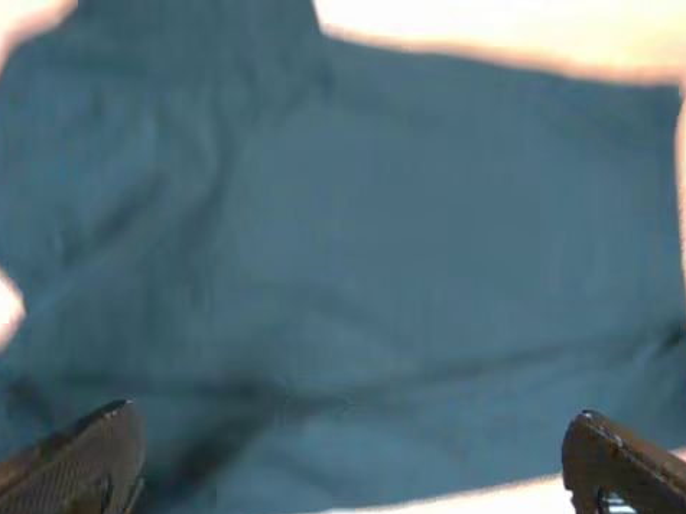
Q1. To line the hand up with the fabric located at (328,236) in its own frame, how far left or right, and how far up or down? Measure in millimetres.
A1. 22 mm left, 72 mm down.

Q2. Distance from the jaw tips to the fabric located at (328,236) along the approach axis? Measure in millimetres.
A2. 269 mm.

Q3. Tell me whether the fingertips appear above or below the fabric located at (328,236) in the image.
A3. Below.

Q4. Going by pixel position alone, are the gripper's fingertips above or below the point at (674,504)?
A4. Above.

